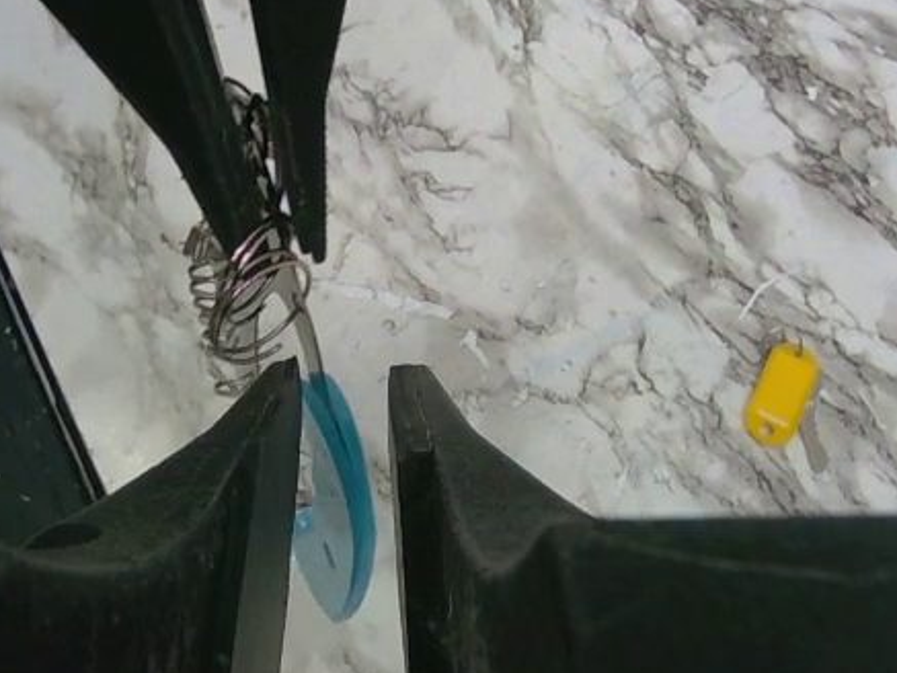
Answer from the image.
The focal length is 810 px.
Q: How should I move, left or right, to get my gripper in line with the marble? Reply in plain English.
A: To bring the tool in line with the marble, nudge it right.
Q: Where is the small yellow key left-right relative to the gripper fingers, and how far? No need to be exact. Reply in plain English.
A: The horizontal offset in the image from the tool tip to the small yellow key is 0.19 m right.
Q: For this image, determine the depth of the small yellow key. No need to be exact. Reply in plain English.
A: The small yellow key is at a depth of 0.35 m.
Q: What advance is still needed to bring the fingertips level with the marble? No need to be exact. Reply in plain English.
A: The approach depth from the fingertips to the marble is about 0.26 m.
